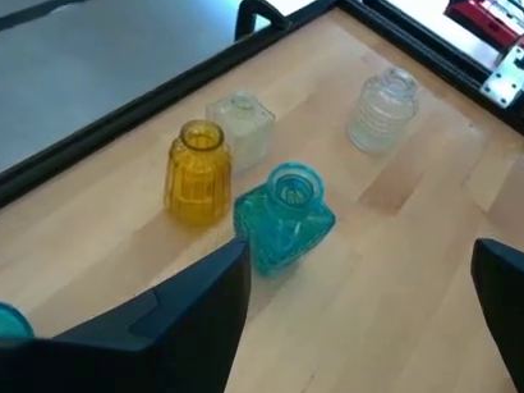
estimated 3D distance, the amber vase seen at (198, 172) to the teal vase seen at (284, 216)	8.9cm
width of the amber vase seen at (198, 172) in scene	5.5cm
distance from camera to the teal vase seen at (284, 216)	33.8cm
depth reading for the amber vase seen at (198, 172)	36.2cm
